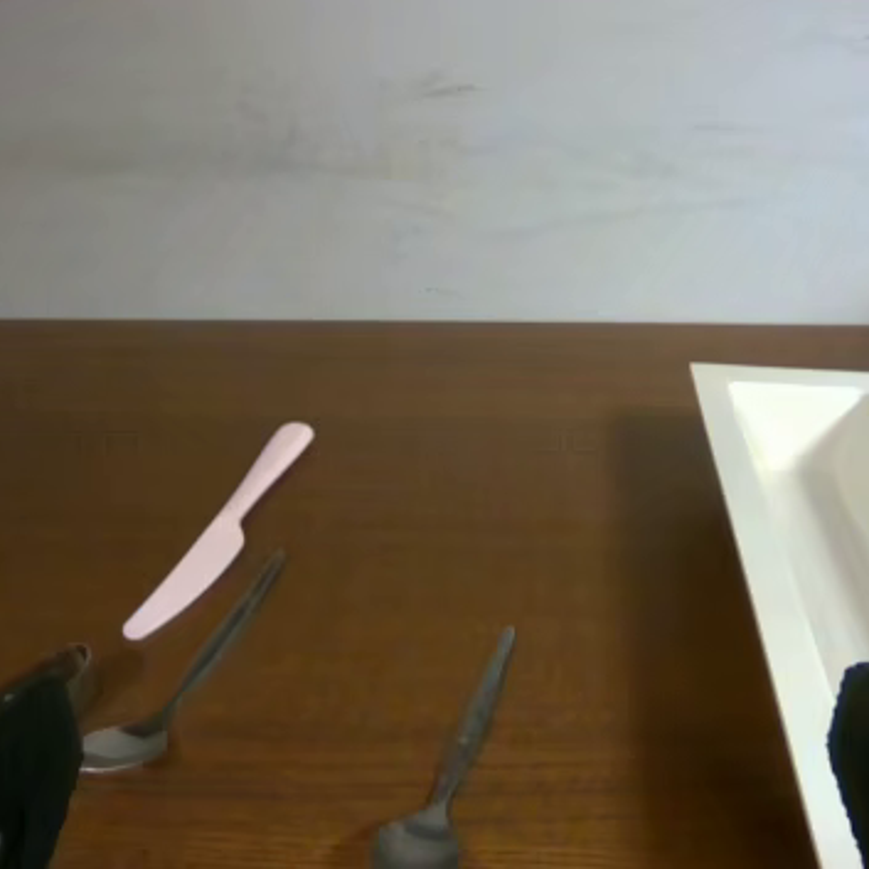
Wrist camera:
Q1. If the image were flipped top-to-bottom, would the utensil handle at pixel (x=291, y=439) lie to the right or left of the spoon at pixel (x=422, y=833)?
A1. left

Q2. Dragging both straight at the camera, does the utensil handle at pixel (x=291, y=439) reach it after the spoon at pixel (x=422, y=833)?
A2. yes

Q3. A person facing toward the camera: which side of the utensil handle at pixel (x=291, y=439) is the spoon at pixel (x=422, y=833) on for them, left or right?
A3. left

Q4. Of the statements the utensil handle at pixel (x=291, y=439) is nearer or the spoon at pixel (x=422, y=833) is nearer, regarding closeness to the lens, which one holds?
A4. the spoon is nearer

